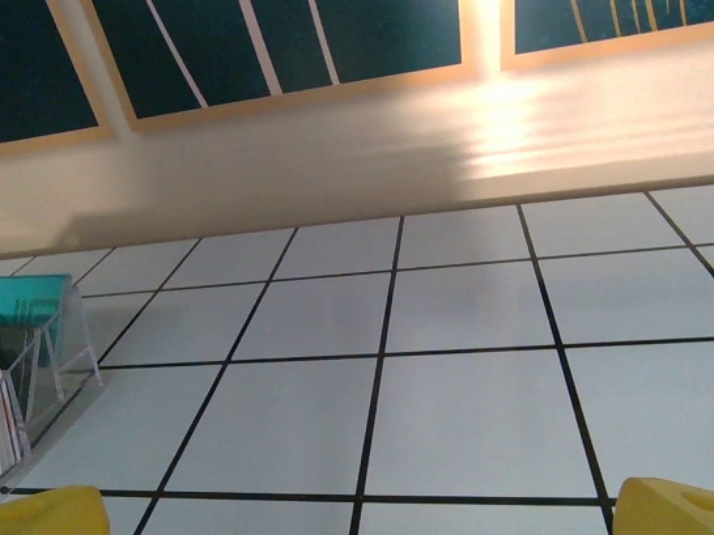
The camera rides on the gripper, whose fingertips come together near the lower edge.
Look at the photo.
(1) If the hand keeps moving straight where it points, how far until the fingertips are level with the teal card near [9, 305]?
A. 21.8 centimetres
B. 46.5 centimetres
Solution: A
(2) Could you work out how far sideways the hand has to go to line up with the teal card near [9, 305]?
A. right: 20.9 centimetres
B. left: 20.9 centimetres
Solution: B
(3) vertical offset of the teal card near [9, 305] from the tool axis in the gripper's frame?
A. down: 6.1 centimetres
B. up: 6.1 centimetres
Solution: A
